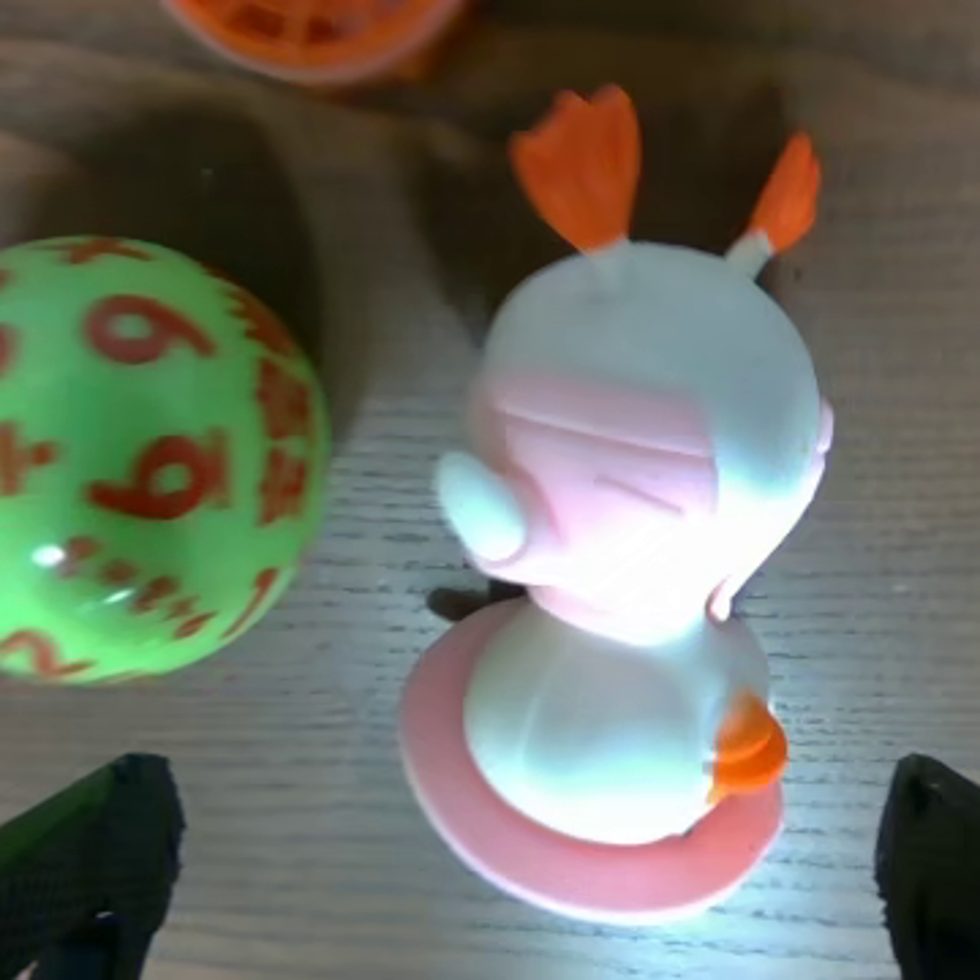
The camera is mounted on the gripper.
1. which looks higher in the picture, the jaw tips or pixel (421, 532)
Pixel (421, 532).
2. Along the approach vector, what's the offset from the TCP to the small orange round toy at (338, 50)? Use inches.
2.7 in.
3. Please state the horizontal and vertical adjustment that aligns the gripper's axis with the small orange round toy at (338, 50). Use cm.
Left 2.4 cm, up 7.3 cm.
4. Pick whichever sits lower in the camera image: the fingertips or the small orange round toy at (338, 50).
The fingertips.
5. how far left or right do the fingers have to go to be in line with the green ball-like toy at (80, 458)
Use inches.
Left 2.0 in.
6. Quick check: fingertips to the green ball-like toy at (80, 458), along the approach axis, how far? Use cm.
2.4 cm.
